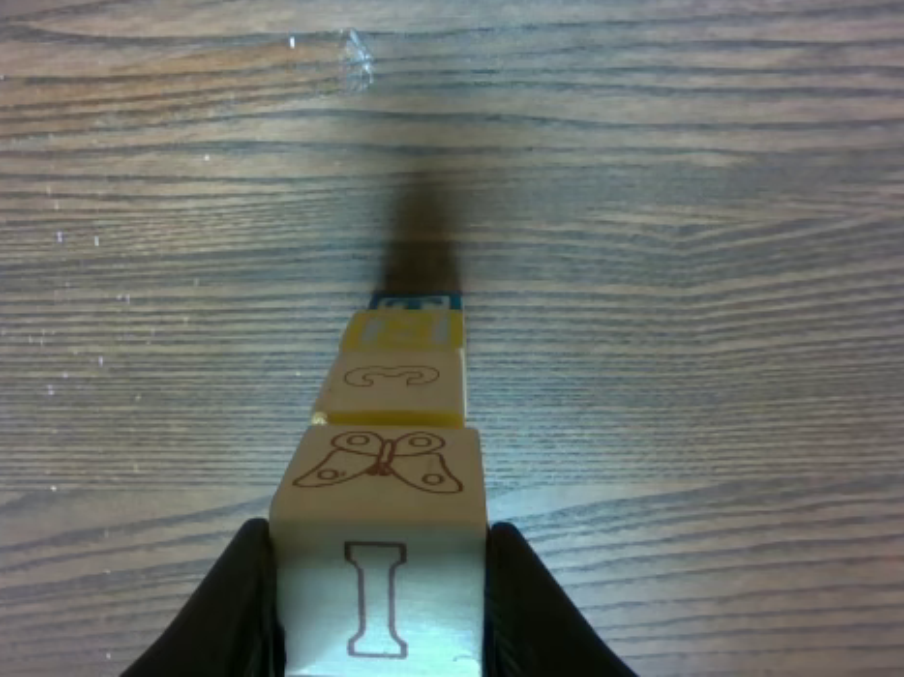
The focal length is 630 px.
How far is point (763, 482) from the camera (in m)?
0.22
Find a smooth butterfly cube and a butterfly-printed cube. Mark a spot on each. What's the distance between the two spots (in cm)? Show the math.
Smooth butterfly cube: at (380, 496), depth ~ 8.7 cm
Butterfly-printed cube: at (393, 387), depth ~ 12.8 cm
Difference in the image plane ~ 1.1 cm
Depth difference = 12.8 - 8.7 = 4.1 cm
Distance = sqrt(difference in the image plane**2 + depth difference**2) = sqrt(1.1**2 + 4.1**2) = 4.2 cm
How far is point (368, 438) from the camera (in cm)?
10.2
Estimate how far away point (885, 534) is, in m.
0.22
